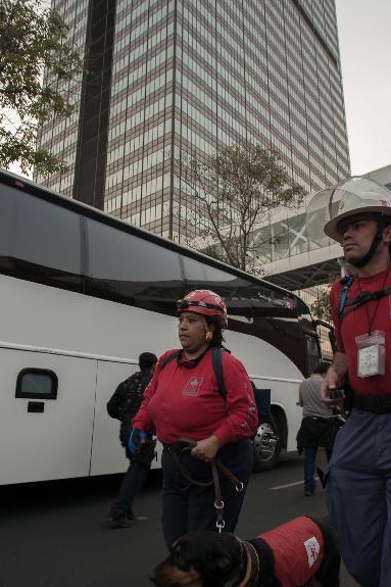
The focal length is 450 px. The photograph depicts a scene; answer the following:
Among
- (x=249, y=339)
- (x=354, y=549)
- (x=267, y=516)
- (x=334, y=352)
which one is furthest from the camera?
(x=249, y=339)

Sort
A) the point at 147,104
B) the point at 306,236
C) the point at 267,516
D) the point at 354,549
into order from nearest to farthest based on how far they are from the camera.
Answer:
the point at 354,549, the point at 267,516, the point at 306,236, the point at 147,104

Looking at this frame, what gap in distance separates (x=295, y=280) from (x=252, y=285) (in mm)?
27007

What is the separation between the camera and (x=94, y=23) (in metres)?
78.5

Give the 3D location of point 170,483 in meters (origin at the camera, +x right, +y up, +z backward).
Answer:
(-0.14, -1.10, -2.56)

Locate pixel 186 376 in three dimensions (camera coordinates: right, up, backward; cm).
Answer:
(-5, -50, -269)

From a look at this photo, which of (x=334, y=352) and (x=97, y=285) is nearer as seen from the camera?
(x=334, y=352)

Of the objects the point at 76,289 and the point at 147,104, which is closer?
the point at 76,289

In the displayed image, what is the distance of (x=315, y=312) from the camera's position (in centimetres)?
2681

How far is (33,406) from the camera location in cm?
521

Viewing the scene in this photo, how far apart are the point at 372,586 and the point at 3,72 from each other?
11.8 m

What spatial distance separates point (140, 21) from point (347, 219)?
79.5 m

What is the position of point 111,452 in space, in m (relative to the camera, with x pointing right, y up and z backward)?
(-1.11, -2.12, -5.93)

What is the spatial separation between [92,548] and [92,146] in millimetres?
73798

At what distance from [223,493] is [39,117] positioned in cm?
1085

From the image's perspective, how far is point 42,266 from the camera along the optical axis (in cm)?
553

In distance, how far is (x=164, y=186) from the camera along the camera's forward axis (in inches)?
2254

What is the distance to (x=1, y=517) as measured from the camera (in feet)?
16.4

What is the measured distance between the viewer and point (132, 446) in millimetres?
2907

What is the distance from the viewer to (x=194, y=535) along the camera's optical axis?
1994 millimetres

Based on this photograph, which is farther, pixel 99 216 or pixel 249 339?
pixel 249 339

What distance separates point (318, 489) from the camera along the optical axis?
682 centimetres

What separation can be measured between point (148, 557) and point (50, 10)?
37.8ft
